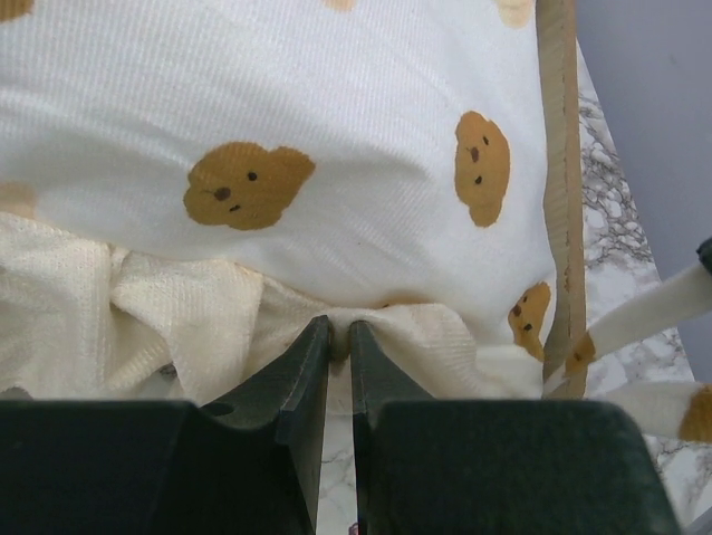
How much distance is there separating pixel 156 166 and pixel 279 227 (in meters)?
0.044

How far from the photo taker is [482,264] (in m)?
0.156

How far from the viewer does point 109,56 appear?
100 millimetres

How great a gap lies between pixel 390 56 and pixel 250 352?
11.1cm

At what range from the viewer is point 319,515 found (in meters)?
0.284

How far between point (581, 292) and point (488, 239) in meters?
0.099

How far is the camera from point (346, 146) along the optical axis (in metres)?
0.122

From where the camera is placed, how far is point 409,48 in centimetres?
13.5

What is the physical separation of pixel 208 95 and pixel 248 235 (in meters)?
0.050

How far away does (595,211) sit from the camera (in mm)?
496

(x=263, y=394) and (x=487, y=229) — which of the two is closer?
(x=263, y=394)

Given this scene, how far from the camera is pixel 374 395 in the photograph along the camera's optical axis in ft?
0.270

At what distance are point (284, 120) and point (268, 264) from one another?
57 mm

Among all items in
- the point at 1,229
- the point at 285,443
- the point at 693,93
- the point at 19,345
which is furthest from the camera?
the point at 693,93

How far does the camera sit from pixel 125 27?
98 millimetres

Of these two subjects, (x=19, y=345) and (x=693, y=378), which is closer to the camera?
(x=19, y=345)

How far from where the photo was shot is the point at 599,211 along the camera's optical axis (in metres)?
0.499

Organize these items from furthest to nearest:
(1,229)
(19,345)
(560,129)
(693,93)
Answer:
(693,93)
(560,129)
(19,345)
(1,229)

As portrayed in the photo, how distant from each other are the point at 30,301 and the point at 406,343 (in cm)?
12.2

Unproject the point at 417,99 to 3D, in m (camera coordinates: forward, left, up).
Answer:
(0.134, -0.019, 0.051)

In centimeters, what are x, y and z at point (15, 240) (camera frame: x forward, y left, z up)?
(13.0, 10.2, 0.8)

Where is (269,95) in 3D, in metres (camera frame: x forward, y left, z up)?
(0.111, 0.022, 0.044)
